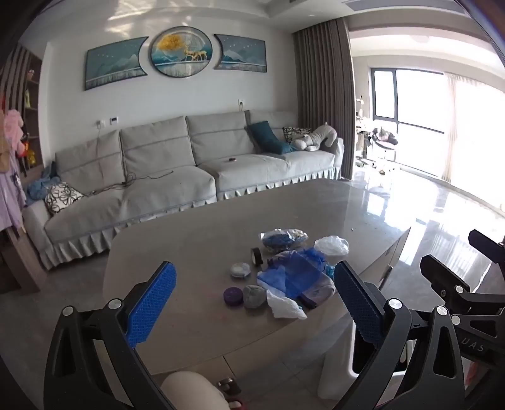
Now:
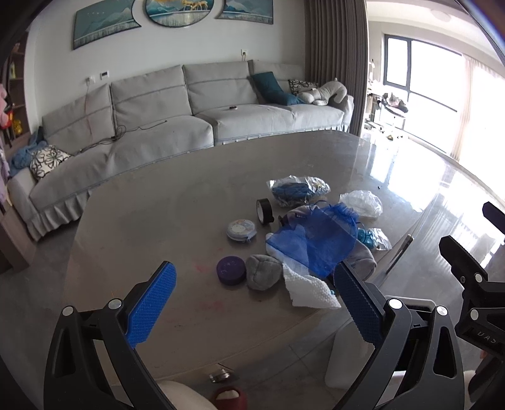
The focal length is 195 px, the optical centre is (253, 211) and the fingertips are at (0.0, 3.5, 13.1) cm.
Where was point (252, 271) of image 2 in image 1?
[246, 295]
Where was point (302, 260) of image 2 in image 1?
[281, 288]
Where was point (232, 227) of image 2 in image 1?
[234, 268]
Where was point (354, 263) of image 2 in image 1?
[318, 289]
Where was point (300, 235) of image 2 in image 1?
[281, 272]
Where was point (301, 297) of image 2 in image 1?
[279, 311]
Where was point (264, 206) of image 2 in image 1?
[255, 253]
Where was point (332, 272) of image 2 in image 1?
[300, 294]
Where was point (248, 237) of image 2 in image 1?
[245, 274]
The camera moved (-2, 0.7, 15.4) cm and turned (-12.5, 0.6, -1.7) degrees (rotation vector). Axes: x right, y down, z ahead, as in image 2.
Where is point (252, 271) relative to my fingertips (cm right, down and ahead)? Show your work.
Same point in image 1: (246, 295)
Lens distortion: too large to triangulate
Depth ≈ 26.4 cm
Right of the camera ≈ -0.1 cm
Down from the camera ≈ 8.3 cm
From the fingertips = (right, down, depth) - fingertips = (-0.1, 8.3, 26.4) - (0.0, 3.5, 13.1) = (-0.1, 4.8, 13.3) cm
Between the fingers? no
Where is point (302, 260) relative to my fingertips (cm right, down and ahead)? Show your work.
Same point in image 1: (281, 288)
Lens distortion: small
With the camera's turn undone = (281, 288) rotated by (12.5, -0.6, 1.7) degrees = (276, 243)
Disparity in x = 276 - 302 = -26 px
Pixels from centre = 276 - 253 = 23 px
Depth = (focal length * move right - pixels from centre * move ahead) / disparity = (195 * (-2) - 23 * 15.4) / (-26) = (-390 - 354.2) / (-26) = -744.2 / (-26) = 28.6 cm
Right of the camera ≈ 7.6 cm
Down from the camera ≈ 7.6 cm
From the fingertips = (right, down, depth) - fingertips = (7.6, 7.6, 28.6) - (0.0, 3.5, 13.1) = (7.6, 4.1, 15.5) cm
Between the fingers? no
